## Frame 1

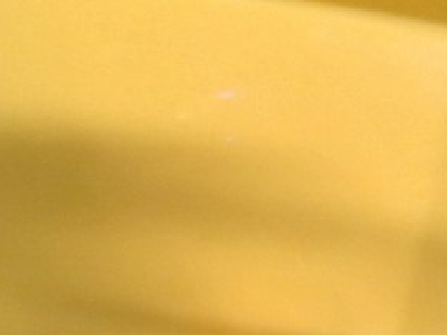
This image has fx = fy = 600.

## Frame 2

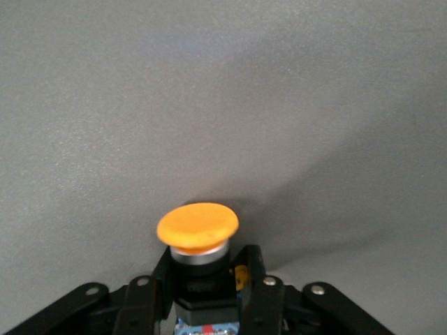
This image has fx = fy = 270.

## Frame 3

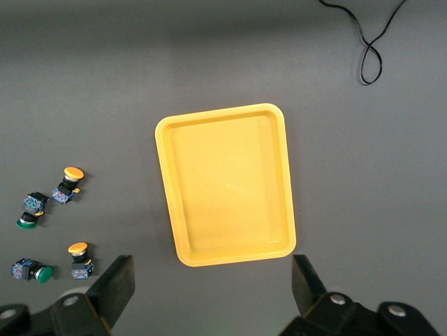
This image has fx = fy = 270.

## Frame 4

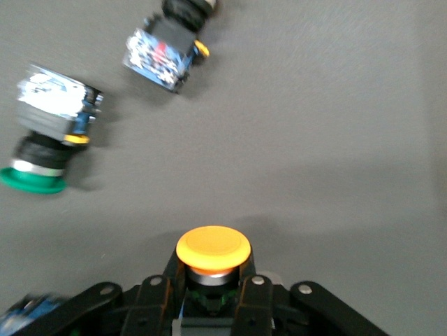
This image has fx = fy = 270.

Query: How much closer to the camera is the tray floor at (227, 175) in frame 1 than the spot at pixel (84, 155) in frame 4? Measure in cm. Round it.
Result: 4 cm
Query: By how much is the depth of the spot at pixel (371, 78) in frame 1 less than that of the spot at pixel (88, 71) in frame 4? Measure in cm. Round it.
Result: 4 cm
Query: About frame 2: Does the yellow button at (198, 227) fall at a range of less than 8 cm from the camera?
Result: no
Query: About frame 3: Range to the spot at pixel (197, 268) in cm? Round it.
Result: 64 cm
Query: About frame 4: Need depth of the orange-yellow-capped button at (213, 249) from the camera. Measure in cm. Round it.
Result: 14 cm
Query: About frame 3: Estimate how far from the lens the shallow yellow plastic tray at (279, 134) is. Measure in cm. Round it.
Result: 55 cm
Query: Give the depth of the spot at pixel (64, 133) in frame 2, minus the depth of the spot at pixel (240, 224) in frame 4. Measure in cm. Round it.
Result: -7 cm
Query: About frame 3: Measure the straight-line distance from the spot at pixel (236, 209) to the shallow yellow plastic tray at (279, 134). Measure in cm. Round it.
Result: 19 cm
